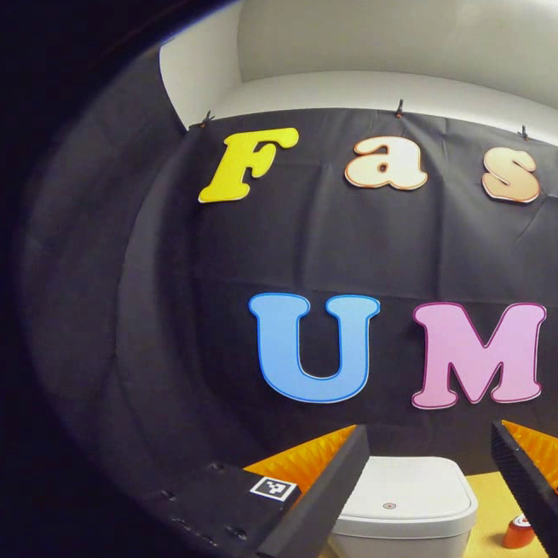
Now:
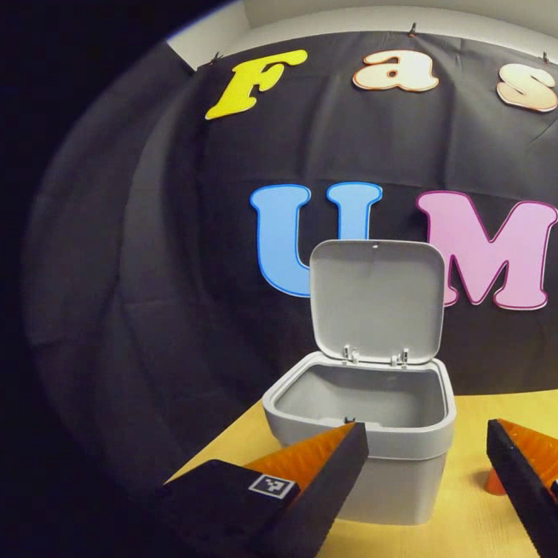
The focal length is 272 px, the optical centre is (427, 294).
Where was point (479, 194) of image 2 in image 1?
[472, 303]
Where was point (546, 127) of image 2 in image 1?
[530, 220]
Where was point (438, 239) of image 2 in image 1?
[436, 350]
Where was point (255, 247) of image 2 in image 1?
[256, 353]
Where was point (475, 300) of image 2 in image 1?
[474, 399]
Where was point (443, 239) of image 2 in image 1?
[440, 350]
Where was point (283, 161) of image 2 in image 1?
[280, 265]
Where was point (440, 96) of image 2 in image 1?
[429, 193]
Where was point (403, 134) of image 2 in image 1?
[396, 241]
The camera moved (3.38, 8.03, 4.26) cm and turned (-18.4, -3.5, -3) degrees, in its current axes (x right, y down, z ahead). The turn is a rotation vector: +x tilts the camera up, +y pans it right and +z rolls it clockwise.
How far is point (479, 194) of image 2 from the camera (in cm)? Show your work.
Match in image 1: (472, 303)
Lens distortion: too large to triangulate
Depth ~ 60.6 cm
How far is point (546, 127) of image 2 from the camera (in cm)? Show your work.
Match in image 1: (530, 220)
Lens distortion: too large to triangulate
Depth ~ 55.9 cm
